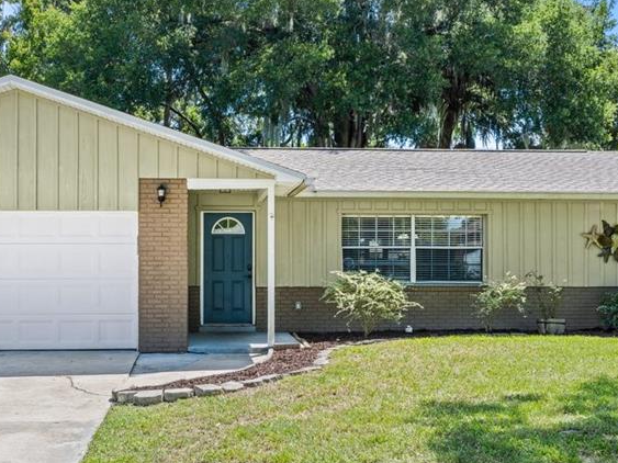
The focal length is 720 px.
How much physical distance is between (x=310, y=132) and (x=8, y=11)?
44.3 feet

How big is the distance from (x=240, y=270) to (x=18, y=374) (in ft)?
16.0

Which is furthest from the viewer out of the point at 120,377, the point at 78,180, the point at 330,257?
the point at 330,257

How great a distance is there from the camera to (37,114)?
9204 millimetres

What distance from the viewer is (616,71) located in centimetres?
2429

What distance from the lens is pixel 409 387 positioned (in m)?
6.86

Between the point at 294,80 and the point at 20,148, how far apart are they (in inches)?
494

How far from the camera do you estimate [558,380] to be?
23.4ft

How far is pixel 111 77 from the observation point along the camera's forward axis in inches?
841

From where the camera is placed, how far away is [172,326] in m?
9.53

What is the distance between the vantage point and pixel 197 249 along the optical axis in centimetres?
1201

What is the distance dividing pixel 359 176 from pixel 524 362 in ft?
16.8

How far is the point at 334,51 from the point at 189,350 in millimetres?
14220

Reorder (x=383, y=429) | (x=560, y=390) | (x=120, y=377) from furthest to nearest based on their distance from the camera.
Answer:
(x=120, y=377) > (x=560, y=390) > (x=383, y=429)

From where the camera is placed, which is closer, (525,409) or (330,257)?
(525,409)

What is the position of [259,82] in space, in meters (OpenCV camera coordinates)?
(-1.48, -4.38, 21.34)

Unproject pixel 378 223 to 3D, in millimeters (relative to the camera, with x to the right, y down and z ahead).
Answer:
(1133, -135, 12286)

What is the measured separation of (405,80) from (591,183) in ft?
33.9

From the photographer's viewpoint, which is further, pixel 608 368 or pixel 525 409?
pixel 608 368

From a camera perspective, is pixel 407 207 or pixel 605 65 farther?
pixel 605 65

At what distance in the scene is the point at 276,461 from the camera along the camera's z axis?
464 cm

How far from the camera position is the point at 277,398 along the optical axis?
21.4 ft

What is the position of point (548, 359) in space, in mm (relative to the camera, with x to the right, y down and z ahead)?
(2680, 1448, 8504)
